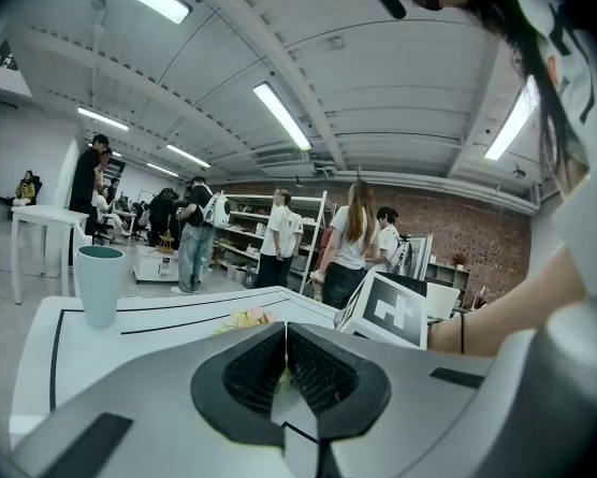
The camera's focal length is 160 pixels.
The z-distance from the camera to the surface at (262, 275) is 199.0 centimeters.
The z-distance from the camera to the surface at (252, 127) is 249.0 centimeters.
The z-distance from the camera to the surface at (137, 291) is 127.9 centimeters.
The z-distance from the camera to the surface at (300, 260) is 266.1 centimeters.
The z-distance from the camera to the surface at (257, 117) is 222.1 centimeters.
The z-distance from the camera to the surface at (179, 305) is 32.8 centimeters.
